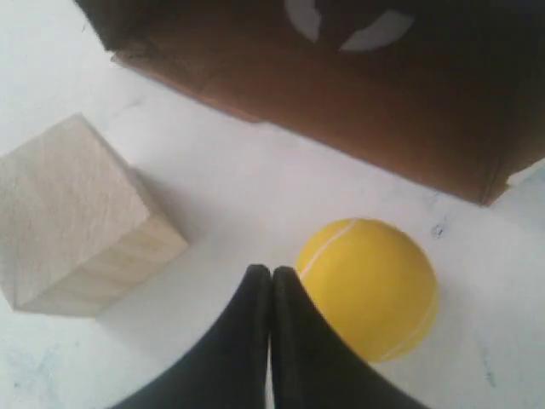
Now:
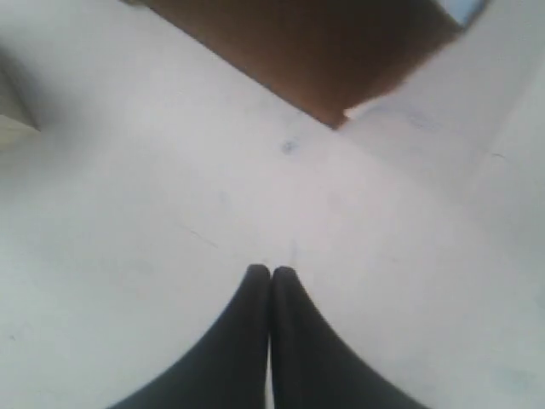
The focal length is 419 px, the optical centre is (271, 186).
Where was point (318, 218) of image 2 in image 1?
[488, 305]
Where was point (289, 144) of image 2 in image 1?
[437, 227]
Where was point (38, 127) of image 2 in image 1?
[189, 241]
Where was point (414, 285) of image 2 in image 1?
out of view
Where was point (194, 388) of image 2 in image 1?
on the gripper
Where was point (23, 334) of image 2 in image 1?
out of view
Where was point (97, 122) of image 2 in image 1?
[242, 229]
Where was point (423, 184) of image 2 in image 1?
out of view
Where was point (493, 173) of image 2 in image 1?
out of view
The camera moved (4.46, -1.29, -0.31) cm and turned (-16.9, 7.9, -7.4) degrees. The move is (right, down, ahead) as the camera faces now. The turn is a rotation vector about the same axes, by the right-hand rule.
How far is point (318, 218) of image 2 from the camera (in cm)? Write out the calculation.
Same point in image 1: (488, 305)
Lens distortion: small
With the camera's turn undone = (488, 305) rotated by (16.9, -7.9, 7.4) degrees = (404, 196)
Disparity in x = 404 − 318 = 86 px
Pixels from centre = 404 − 271 = 133 px
Depth = (focal length × move right − pixels from centre × move ahead) / disparity = (419 × 4.46 − 133 × (-0.31)) / 86 = (1868.74 − (-41.23)) / 86 = 1909.97 / 86 = 22.2 cm
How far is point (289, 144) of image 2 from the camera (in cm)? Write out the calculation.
Same point in image 1: (437, 227)
Lens distortion: small
With the camera's turn undone = (437, 227) rotated by (16.9, -7.9, 7.4) degrees = (376, 120)
Disparity in x = 376 − 289 = 87 px
Pixels from centre = 376 − 271 = 105 px
Depth = (focal length × move right − pixels from centre × move ahead) / disparity = (419 × 4.46 − 105 × (-0.31)) / 87 = (1868.74 − (-32.55)) / 87 = 1901.29 / 87 = 21.9 cm
